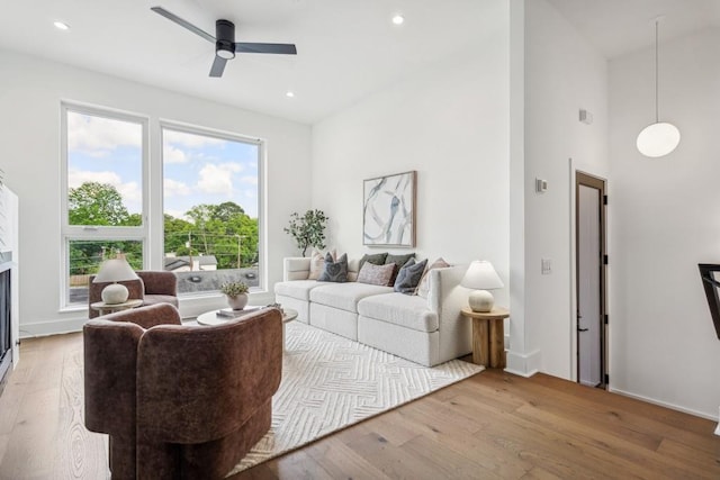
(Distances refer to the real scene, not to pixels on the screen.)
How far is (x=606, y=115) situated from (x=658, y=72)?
56cm

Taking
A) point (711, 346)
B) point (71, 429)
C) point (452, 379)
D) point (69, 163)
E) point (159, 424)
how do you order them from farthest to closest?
point (69, 163), point (711, 346), point (452, 379), point (71, 429), point (159, 424)

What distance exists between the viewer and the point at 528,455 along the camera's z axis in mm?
1865

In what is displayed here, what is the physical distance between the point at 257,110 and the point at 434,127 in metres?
3.02

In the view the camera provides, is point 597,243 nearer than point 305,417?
No

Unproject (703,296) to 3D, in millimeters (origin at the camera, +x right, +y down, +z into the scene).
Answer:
(3339, 546, 3449)

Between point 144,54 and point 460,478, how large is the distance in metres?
4.86

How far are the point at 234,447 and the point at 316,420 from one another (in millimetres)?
601

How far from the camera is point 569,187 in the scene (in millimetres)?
3449

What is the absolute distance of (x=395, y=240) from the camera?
4719mm

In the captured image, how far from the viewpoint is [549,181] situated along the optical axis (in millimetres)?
3195

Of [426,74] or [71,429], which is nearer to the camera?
[71,429]

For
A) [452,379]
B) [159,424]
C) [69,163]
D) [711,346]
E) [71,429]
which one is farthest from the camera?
[69,163]

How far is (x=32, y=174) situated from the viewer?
4.04 meters

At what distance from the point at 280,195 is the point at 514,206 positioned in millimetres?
4063

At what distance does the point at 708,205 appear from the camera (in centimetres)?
342

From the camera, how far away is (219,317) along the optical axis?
10.5 ft

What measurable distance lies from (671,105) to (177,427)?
16.4 ft

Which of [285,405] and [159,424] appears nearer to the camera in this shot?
[159,424]

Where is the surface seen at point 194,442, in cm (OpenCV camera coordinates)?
(-71, 86, 151)

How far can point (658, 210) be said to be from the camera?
3.73 m

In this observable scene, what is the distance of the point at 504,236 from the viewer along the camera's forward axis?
11.7 ft

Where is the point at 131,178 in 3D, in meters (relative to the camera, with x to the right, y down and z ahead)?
(-3.05, -0.82, 4.73)
